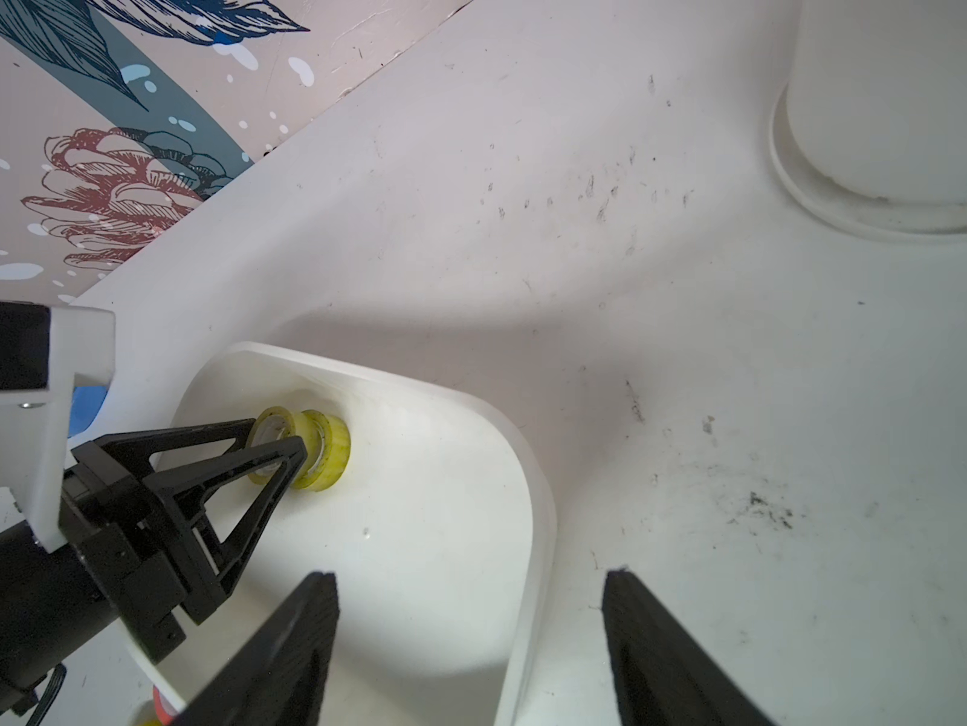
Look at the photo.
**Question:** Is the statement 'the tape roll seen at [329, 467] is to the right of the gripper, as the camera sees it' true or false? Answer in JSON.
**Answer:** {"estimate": "false"}

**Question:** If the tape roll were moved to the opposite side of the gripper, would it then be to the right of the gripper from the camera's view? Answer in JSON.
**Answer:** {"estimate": "yes"}

